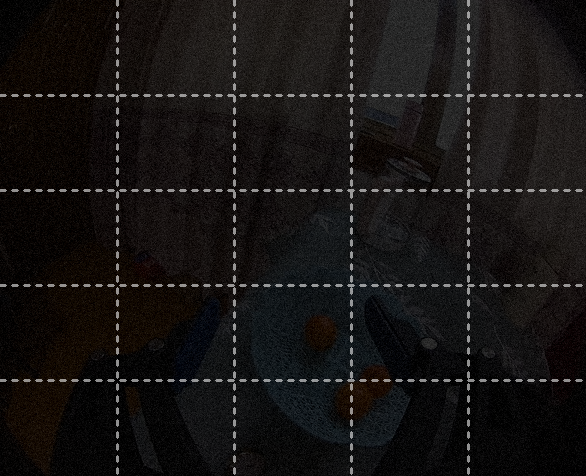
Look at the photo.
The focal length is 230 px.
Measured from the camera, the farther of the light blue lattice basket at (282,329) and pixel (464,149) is pixel (464,149).
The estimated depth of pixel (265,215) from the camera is 780 millimeters.
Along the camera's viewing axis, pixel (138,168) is 851 millimeters out.
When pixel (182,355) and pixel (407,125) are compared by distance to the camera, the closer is pixel (182,355).
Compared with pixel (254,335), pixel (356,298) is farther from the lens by 108 millimeters.
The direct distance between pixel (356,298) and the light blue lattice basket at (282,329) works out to 114 millimeters.
